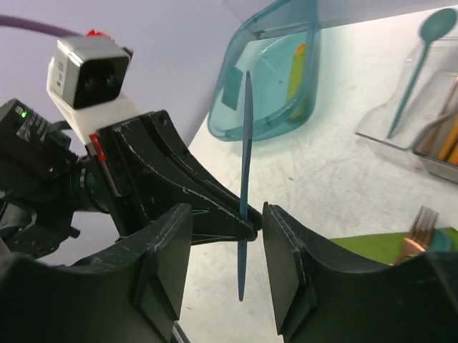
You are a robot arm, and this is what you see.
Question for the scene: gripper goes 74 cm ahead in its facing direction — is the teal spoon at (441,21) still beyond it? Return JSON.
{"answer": false}

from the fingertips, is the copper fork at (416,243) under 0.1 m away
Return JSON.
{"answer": false}

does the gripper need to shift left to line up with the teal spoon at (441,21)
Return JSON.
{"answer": false}

